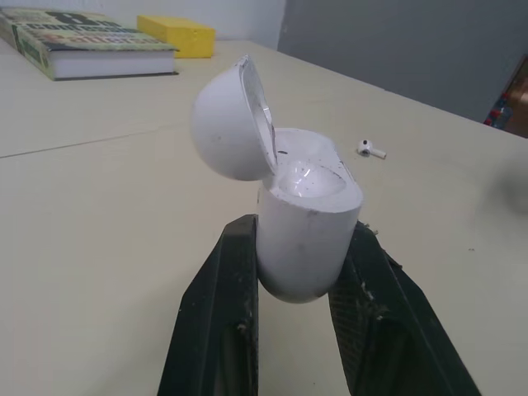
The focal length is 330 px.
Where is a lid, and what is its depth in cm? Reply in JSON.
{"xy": [232, 127], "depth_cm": 5.9}
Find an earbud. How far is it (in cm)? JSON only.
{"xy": [365, 148], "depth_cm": 32.9}
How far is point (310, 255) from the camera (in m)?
0.07
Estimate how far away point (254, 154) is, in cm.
6.1
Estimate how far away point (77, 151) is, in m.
0.24
